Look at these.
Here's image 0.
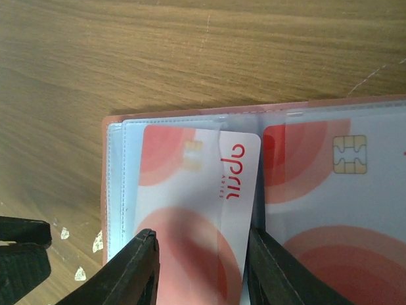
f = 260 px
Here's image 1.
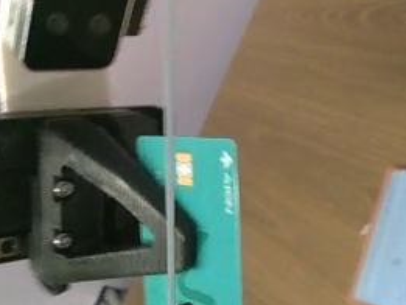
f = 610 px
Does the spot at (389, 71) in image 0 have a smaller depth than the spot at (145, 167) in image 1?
Yes
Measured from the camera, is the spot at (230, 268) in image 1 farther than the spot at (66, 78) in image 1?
No
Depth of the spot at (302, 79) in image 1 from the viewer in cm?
~60.8 centimeters
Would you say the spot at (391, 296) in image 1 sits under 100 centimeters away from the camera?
Yes
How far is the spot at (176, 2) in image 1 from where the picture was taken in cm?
~77.1 centimeters
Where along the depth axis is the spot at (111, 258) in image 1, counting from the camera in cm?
~21.8 centimeters
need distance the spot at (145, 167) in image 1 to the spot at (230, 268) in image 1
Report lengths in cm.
~5.3 centimeters
